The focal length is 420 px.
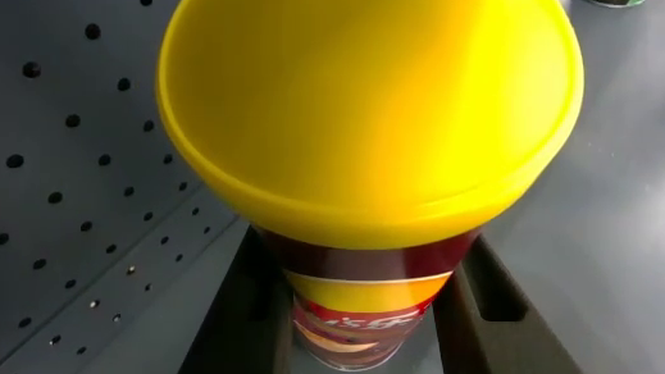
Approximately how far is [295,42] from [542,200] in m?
0.266

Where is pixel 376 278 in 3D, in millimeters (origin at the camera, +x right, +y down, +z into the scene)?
(7, 14, 64)

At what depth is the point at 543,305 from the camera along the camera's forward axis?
239 mm

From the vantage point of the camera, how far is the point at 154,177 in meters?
0.228

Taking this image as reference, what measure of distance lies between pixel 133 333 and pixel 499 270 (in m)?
0.247

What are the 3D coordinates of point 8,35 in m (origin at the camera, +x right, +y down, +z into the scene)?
(-0.117, -0.055, 0.154)

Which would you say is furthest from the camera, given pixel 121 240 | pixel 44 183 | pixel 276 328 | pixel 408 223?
pixel 121 240

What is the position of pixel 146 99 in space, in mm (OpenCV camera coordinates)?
(-91, -43, 208)

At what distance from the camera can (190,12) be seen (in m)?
0.063

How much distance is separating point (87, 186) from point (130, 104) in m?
0.045

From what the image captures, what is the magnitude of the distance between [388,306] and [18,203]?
0.180m

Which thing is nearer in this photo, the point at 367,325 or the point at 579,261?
the point at 367,325

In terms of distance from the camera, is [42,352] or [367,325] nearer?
[367,325]

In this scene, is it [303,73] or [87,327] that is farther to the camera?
[87,327]

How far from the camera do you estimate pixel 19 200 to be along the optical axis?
0.180m

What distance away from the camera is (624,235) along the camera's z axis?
0.865ft

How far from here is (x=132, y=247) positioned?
23.5cm

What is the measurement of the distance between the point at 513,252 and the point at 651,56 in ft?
0.778

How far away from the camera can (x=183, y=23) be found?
62 mm

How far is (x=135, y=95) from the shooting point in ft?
0.664

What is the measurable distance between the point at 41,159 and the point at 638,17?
18.78 inches

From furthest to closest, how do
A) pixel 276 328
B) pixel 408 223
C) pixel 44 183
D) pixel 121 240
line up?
1. pixel 121 240
2. pixel 44 183
3. pixel 276 328
4. pixel 408 223

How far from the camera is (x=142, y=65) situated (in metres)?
0.199
